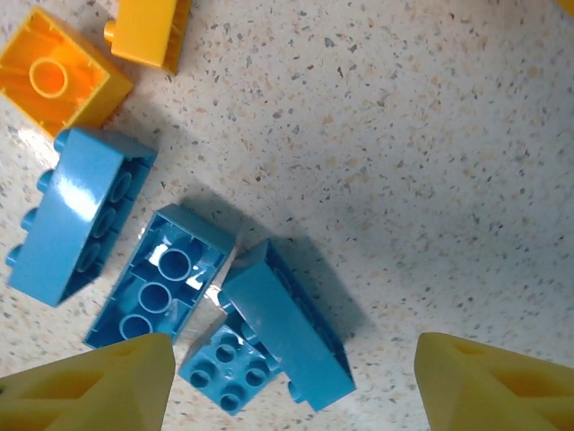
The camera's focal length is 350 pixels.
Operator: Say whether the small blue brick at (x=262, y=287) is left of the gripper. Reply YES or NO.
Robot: YES
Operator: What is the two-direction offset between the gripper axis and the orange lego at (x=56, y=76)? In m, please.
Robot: 0.084 metres to the left, 0.063 metres up
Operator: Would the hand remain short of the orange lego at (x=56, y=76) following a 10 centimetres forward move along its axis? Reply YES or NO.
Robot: NO
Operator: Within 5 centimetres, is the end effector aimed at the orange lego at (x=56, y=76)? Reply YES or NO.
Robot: NO
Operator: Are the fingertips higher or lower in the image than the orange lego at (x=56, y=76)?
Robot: lower
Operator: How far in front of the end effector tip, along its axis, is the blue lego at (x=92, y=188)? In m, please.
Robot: 0.042 metres
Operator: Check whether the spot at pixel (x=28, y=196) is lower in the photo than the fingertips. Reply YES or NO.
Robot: NO
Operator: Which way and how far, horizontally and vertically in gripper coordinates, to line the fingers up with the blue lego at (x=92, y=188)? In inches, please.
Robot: 2.7 inches to the left, 1.2 inches up
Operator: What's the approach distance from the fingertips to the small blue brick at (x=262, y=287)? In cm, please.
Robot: 3.4 centimetres
